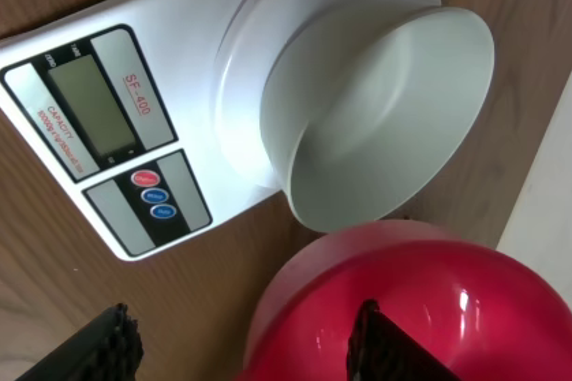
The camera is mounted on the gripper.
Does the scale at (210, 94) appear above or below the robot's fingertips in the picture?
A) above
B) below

A) above

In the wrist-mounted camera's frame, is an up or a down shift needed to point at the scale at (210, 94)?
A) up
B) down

A) up

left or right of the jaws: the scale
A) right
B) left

B) left

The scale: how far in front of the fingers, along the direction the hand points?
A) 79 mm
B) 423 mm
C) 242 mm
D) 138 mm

D) 138 mm

